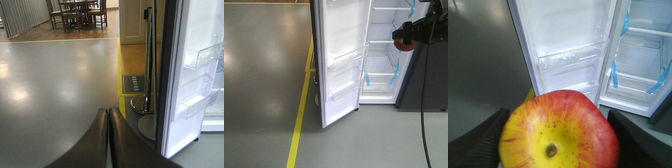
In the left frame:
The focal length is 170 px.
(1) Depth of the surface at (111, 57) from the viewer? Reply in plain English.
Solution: Looking through the camera, the surface at (111, 57) is about 283.4 centimeters away.
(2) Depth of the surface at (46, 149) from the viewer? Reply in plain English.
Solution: Looking through the camera, the surface at (46, 149) is about 126.5 centimeters away.
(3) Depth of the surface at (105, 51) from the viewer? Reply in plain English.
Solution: Looking through the camera, the surface at (105, 51) is about 313.3 centimeters away.
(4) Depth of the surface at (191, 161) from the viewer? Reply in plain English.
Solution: Looking through the camera, the surface at (191, 161) is about 108.4 centimeters away.
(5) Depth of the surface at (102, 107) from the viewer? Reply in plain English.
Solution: Looking through the camera, the surface at (102, 107) is about 165.3 centimeters away.
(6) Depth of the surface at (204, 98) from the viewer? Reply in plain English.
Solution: Looking through the camera, the surface at (204, 98) is about 96.5 centimeters away.
